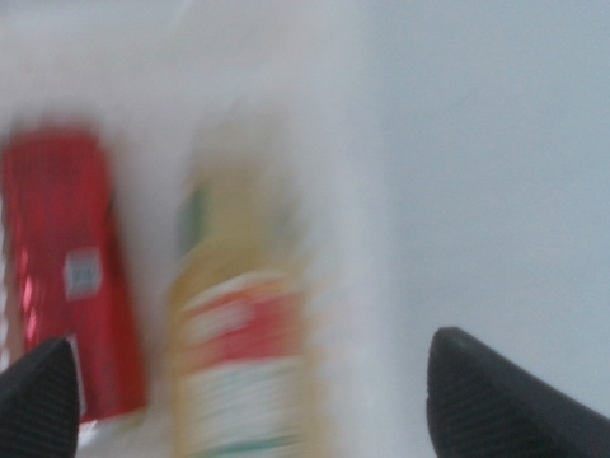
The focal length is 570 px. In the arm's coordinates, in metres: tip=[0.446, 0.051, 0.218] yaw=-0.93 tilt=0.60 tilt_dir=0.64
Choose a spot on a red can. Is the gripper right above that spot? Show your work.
Red can: at (74, 299)
Where the gripper would land: (250, 363)
Offset right in the picture ~ -0.083 m
Offset up in the picture ~ 0.033 m
Picture right, in the arm's axes = (cos(yaw), sin(yaw)) = (cos(-0.93), sin(-0.93)) = (0.598, -0.802)
Picture up, in the arm's axes = (-sin(yaw), cos(yaw)) = (0.802, 0.598)
Move = offset right * picture right + offset up * picture up = -0.083 * (0.598, -0.802) + 0.033 * (0.802, 0.598) = (-0.023, 0.086) m
Goal = tip + move = (0.446, 0.051) + (-0.023, 0.086) = (0.423, 0.137) m
Distance to move = sqrt((-0.023)**2 + 0.086**2) = 0.089 m
Lined up (within 0.02 m)? 0.089 >= 0.02, so no
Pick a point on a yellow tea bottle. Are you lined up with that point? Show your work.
Yellow tea bottle: at (239, 344)
Where the gripper would land: (250, 363)
Offset right in the picture ~ -0.004 m
Offset up in the picture ~ 0.008 m
Picture right, in the arm's axes = (cos(yaw), sin(yaw)) = (cos(-0.93), sin(-0.93)) = (0.598, -0.802)
Picture up, in the arm's axes = (-sin(yaw), cos(yaw)) = (0.802, 0.598)
Move = offset right * picture right + offset up * picture up = -0.004 * (0.598, -0.802) + 0.008 * (0.802, 0.598) = (0.004, 0.008) m
Goal = tip + move = (0.446, 0.051) + (0.004, 0.008) = (0.450, 0.059) m
Distance to move = sqrt(0.004**2 + 0.008**2) = 0.009 m
Lined up (within 0.02 m)? 0.009 < 0.02, so yes
